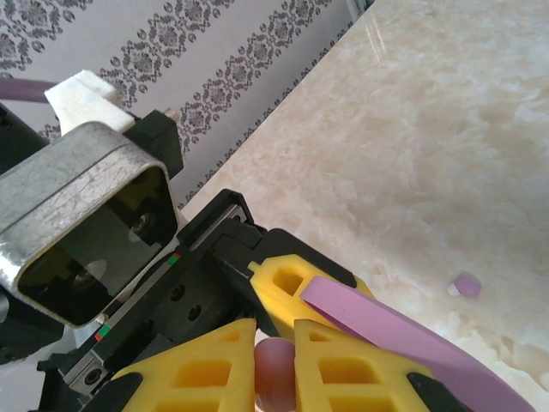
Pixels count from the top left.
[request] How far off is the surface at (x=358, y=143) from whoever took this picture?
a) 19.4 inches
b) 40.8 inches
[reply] a
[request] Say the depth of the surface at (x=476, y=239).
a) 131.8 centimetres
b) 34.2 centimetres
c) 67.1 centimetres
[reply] b
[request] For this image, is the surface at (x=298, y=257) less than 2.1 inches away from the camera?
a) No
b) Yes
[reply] a
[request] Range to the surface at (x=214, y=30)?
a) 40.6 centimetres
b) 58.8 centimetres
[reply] b
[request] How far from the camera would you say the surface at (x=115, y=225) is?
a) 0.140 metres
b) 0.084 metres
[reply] b
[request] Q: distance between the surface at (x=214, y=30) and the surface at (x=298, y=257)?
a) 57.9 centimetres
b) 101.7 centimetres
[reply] a
